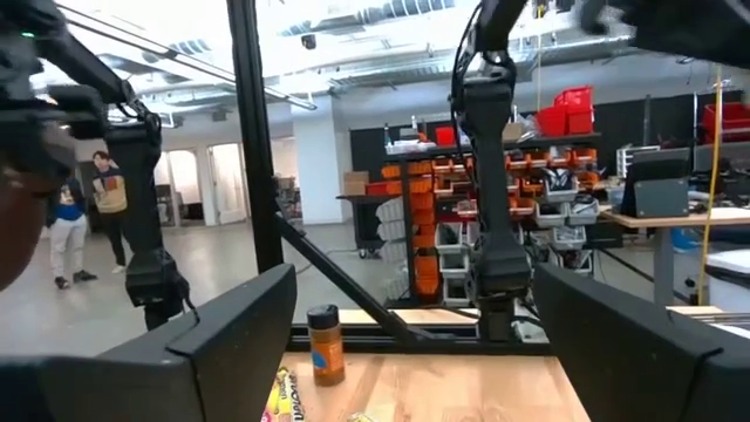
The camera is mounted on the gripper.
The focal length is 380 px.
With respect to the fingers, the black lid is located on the left.
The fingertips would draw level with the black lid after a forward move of 344 mm.
